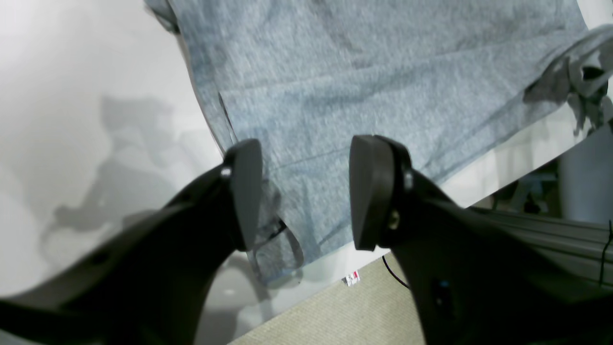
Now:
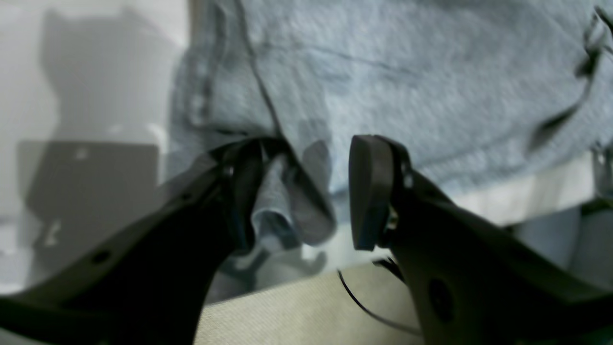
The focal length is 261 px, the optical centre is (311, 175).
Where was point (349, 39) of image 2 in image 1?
[312, 148]
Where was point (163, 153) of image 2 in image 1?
hidden
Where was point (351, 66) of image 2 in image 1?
[318, 160]
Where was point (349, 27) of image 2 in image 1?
[310, 142]
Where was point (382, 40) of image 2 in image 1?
[330, 138]
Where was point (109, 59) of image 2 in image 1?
hidden
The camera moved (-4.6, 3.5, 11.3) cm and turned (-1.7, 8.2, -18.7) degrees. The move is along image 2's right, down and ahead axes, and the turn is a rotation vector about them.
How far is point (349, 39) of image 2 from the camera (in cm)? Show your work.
Match in image 1: (312, 148)
Lens distortion: small
With the camera's turn undone = (312, 148) rotated by (1.7, -8.2, 18.7) degrees = (285, 136)
Parallax in y = 136 - 39 = 97 px
Pixels from centre = 136 - 175 = -39 px
Depth = (focal length * move down - pixels from centre * move ahead) / parallax = (261 * 3.5 - (-39) * 11.3) / 97 = (913.5 - (-440.7)) / 97 = 1354.2 / 97 = 14.0 cm
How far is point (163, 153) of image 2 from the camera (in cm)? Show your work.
Match in image 1: hidden, so can't triangulate
Depth ~ 11.6 cm
